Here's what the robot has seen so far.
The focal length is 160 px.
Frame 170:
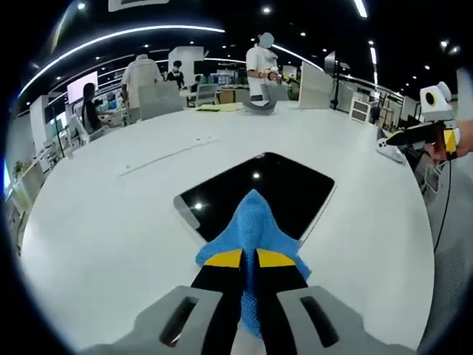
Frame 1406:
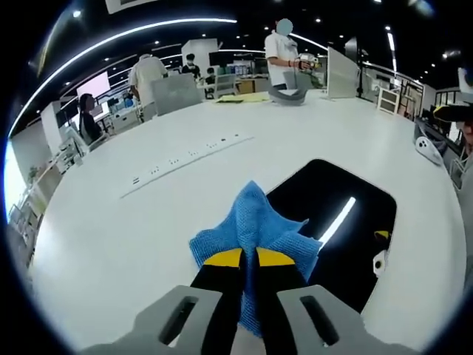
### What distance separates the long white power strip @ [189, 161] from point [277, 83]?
Approximately 1.36 m

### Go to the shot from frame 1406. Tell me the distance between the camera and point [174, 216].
Approximately 0.17 m

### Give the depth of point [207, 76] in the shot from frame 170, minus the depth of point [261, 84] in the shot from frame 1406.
-0.76 m

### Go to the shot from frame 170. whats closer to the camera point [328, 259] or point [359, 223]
Point [328, 259]

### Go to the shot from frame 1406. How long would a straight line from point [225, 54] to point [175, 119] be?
Approximately 3.72 m

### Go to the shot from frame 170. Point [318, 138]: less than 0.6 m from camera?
Yep

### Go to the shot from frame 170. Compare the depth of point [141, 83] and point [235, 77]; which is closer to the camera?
Point [141, 83]

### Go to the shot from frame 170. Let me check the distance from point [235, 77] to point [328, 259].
Approximately 6.77 m

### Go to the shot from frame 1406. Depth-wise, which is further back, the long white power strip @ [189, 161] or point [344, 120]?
Point [344, 120]

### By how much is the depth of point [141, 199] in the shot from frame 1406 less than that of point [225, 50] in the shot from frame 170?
4.48 m

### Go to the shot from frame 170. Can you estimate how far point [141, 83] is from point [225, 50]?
Approximately 5.34 m

